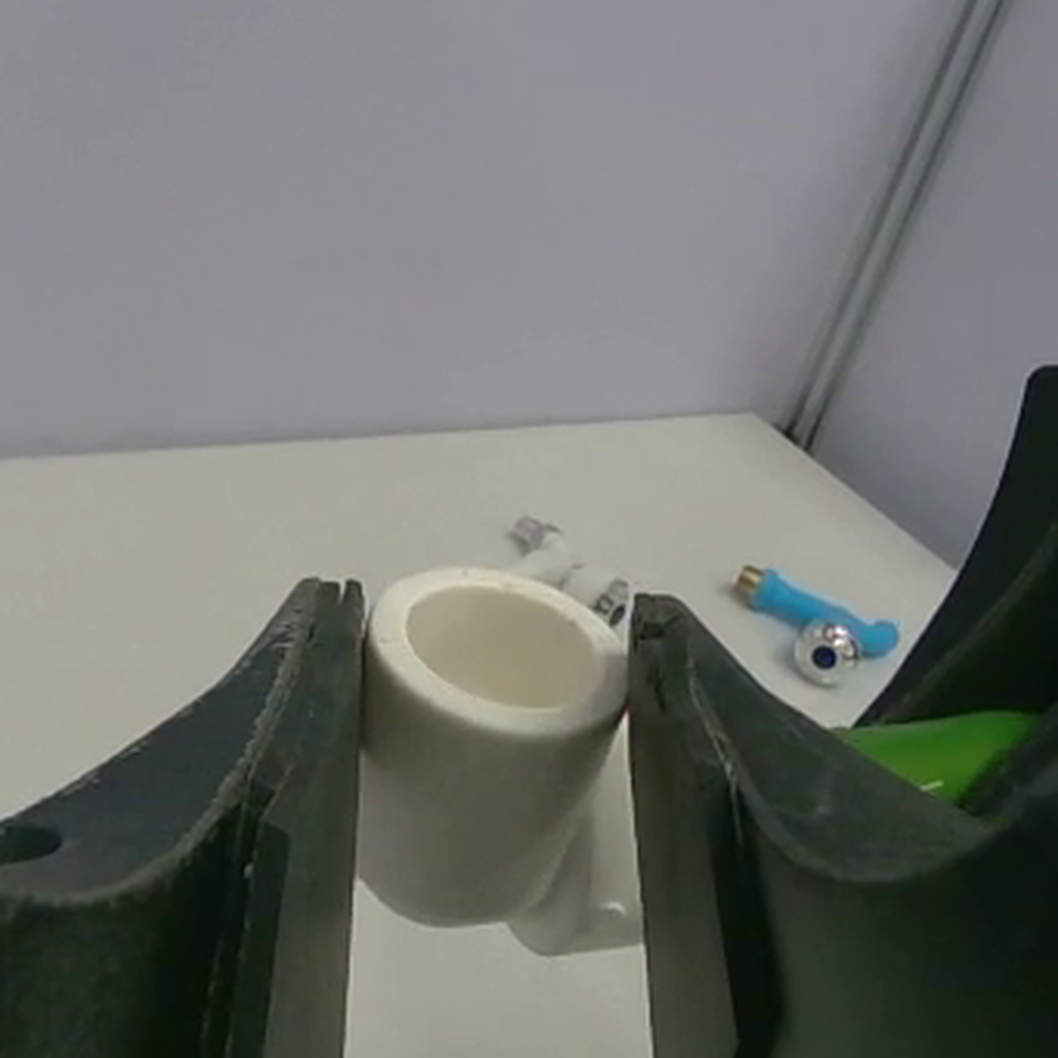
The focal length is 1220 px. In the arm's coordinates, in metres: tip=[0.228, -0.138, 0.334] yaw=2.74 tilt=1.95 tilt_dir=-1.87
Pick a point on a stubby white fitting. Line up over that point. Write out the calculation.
Stubby white fitting: pixel (459, 787)
Where the gripper would land: (496, 642)
Error right in the image ≈ -0.003 m
Error up in the image ≈ -0.021 m
Image right, in the arm's axes = (cos(yaw), sin(yaw)) = (cos(2.74), sin(2.74)) = (-0.920, 0.391)
Image up, in the arm's axes = (-sin(yaw), cos(yaw)) = (-0.391, -0.920)
Move = error right × image right + error up × image up = -0.003 × (-0.920, 0.391) + (-0.021) × (-0.391, -0.920) = (0.011, 0.018) m
New position = tip + move = (0.228, -0.138) + (0.011, 0.018) = (0.239, -0.120) m
Length of the move = √(0.011² + 0.018²) = 0.021 m
Lined up already (within 0.02 m)? 0.021 ≥ 0.02, so no
